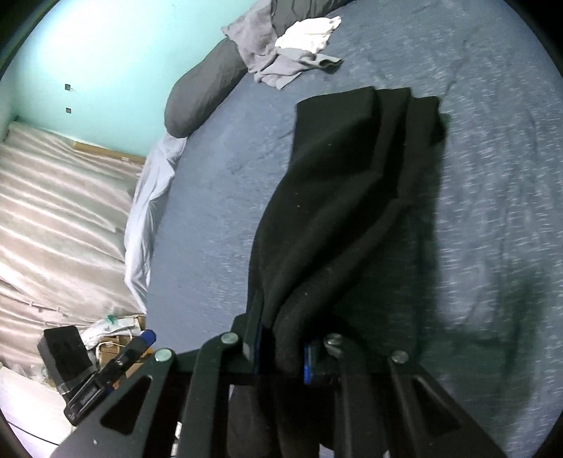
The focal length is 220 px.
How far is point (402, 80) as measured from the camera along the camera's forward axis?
24.4cm

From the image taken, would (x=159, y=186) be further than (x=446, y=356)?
Yes

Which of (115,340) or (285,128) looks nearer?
(285,128)

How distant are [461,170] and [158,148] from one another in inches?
62.97

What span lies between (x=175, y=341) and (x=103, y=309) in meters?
1.386

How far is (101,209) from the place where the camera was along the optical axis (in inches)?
54.55

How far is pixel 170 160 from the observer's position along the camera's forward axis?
44.51 inches

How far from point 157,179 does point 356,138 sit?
4.380 ft

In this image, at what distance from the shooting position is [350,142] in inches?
8.18

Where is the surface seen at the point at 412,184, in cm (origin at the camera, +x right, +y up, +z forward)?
(15.0, 6.6, 20.8)

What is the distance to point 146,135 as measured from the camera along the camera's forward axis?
4.663 feet

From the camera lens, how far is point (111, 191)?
1.481m

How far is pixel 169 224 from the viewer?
2.956ft

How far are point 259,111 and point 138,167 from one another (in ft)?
5.880

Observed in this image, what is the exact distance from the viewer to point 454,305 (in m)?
0.159

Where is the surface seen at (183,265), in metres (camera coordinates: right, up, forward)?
(-0.323, -0.075, 0.664)

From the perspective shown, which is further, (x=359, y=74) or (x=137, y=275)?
(x=137, y=275)
